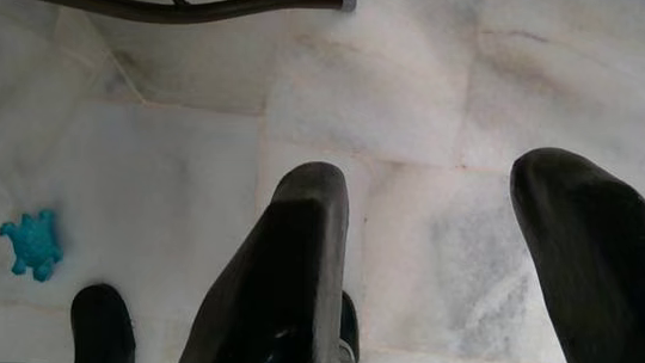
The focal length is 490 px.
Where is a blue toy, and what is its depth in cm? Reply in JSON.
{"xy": [32, 242], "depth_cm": 62.6}
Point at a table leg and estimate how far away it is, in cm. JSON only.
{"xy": [166, 10], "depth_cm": 51.9}
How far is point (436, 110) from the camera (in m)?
0.682
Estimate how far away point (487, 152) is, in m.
0.678
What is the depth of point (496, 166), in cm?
67.6
